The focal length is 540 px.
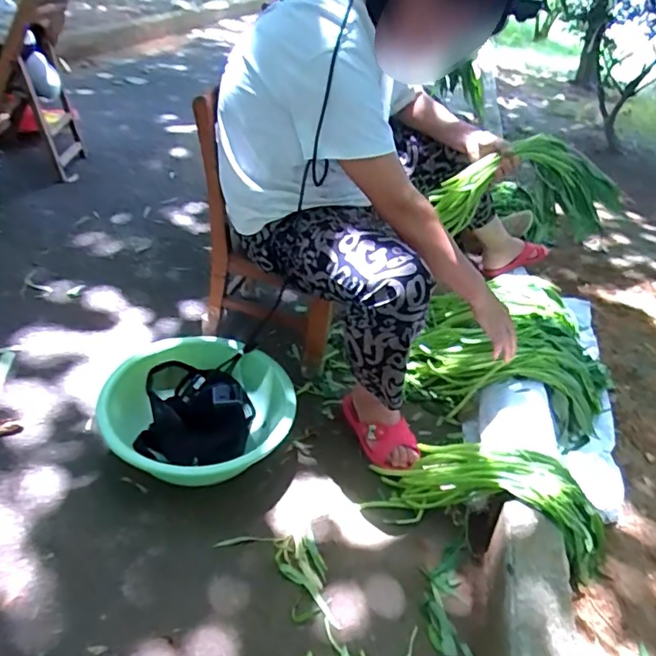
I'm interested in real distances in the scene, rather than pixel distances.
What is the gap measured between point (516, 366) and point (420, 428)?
0.245 m

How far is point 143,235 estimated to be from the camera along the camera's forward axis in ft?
5.471

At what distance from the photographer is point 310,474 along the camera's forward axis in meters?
1.022

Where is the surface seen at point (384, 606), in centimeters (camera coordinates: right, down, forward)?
(8.9, 43.7, 84.0)

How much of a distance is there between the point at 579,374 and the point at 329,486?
0.597 m

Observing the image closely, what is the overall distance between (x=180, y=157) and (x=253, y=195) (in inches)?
50.30

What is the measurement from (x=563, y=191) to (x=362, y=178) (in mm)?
451

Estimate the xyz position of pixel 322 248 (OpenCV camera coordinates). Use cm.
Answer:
(-1.0, -13.6, 91.6)

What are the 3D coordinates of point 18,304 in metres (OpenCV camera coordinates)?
(-0.754, -0.057, 1.309)

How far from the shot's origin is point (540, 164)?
1.096 metres

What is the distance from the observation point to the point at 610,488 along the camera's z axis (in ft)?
3.375

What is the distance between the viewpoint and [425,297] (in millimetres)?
820

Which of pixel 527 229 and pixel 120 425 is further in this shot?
pixel 527 229

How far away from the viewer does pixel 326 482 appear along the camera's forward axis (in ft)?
3.313

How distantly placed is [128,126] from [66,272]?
121.6cm

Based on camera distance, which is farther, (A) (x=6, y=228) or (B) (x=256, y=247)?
(A) (x=6, y=228)

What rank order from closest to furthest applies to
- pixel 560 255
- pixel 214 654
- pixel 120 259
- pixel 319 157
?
pixel 214 654
pixel 319 157
pixel 120 259
pixel 560 255

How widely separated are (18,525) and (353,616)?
0.558 meters

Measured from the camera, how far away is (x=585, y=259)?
1.762m

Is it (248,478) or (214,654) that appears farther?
(248,478)

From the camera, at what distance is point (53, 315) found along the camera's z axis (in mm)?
1287

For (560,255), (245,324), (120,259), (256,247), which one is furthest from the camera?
(560,255)

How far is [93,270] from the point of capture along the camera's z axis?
145.8 cm
